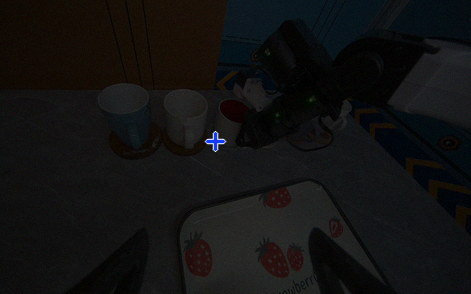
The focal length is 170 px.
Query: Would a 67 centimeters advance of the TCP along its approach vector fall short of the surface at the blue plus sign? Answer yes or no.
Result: no
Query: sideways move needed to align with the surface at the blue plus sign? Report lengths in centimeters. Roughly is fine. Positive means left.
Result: 3
